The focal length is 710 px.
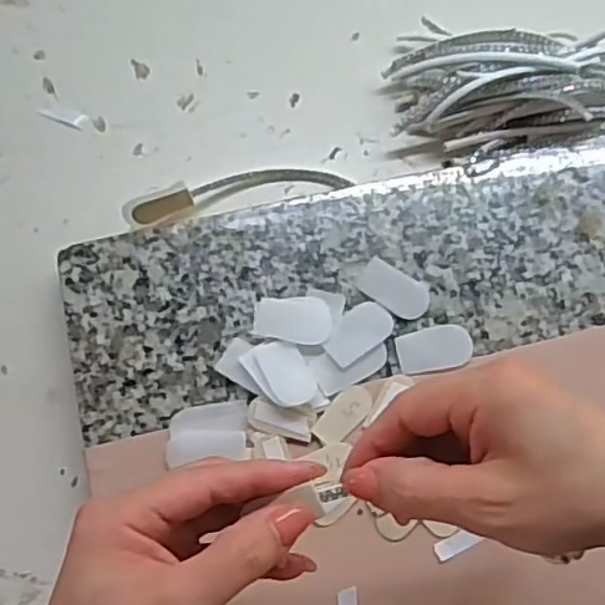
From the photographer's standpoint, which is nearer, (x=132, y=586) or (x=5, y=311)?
(x=132, y=586)

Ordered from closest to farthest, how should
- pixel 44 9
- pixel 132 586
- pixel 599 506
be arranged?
pixel 599 506 → pixel 132 586 → pixel 44 9

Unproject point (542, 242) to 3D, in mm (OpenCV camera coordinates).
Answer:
(144, -36, 423)

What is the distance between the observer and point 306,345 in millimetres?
402

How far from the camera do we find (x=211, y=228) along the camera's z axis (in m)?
0.44

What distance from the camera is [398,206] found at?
1.426 ft

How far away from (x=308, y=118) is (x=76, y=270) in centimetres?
17.8

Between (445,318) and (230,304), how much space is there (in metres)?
0.12

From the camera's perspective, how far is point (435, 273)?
0.42 metres

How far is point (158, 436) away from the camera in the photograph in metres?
0.40

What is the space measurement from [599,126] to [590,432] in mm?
278

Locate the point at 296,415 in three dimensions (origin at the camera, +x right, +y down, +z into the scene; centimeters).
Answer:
(-0.3, 6.2, 39.0)

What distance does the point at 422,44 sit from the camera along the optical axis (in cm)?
48.6

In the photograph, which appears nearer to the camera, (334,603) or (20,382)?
(334,603)

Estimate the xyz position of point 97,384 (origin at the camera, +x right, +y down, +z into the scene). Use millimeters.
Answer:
(-115, 47, 413)

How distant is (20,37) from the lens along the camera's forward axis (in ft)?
1.71

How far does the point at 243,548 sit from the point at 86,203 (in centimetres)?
29.2

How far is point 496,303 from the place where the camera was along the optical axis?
41.2 centimetres

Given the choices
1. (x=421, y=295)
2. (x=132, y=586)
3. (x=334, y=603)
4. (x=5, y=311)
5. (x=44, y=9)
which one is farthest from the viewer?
(x=44, y=9)

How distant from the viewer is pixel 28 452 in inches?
16.78

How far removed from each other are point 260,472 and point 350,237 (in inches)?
7.44

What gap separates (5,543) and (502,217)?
0.35 meters

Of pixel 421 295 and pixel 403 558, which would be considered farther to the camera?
pixel 421 295
